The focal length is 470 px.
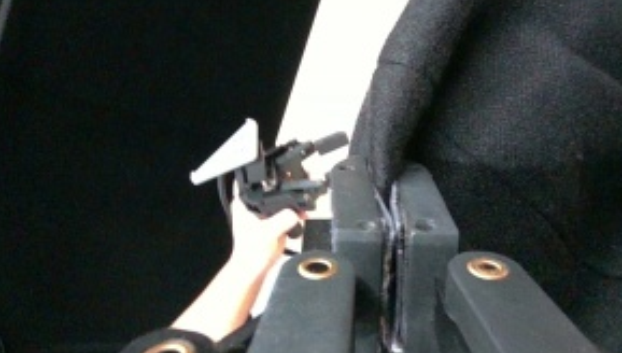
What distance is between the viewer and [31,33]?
1094 millimetres

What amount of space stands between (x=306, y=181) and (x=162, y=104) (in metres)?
0.90

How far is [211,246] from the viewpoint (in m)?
1.53

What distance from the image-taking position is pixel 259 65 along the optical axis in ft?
4.57

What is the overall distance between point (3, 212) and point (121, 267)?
0.35 meters

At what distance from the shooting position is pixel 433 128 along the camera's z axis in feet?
0.43

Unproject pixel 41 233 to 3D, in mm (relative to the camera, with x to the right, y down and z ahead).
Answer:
(-708, 150, 1268)

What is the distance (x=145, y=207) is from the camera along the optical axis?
137.8 centimetres

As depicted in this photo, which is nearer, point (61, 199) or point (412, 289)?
point (412, 289)

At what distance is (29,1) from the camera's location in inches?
42.07

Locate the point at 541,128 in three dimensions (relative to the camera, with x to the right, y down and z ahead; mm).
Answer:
(64, -13, 125)

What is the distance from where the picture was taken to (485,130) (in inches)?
5.03

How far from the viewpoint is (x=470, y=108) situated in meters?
0.13

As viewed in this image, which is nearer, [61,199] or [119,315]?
[61,199]

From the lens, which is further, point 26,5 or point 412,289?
point 26,5

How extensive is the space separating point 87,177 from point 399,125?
1.32m

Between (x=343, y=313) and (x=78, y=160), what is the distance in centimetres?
132.9
